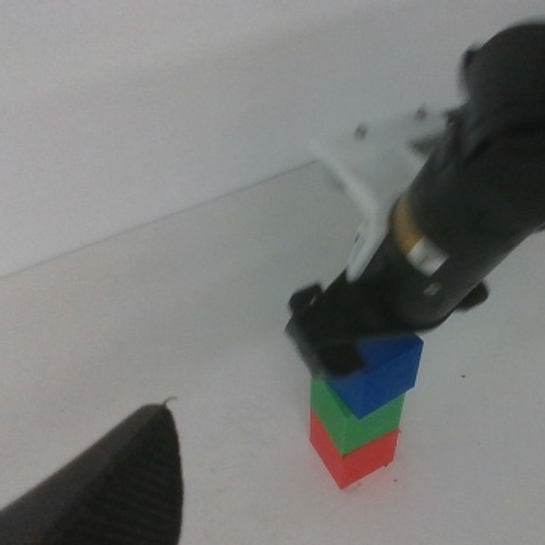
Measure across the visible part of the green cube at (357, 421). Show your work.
Physical size: about 5.9 cm
Edge pixels: (316, 414), (395, 429)
Size in the image = sqrt((395 - 316)^2 + (429 - 414)^2) = 80 px
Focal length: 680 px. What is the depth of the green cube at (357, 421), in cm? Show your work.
Depth = focal length * physical size / size in the image = 680 * 5.9 / 80 = 50.2 cm
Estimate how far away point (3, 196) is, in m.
0.608
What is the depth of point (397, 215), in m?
0.308
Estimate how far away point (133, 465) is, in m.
0.097
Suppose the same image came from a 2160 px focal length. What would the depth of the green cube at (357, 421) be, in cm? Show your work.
Depth = focal length * physical size / size in the image = 2160 * 5.9 / 80 = 159.3 cm
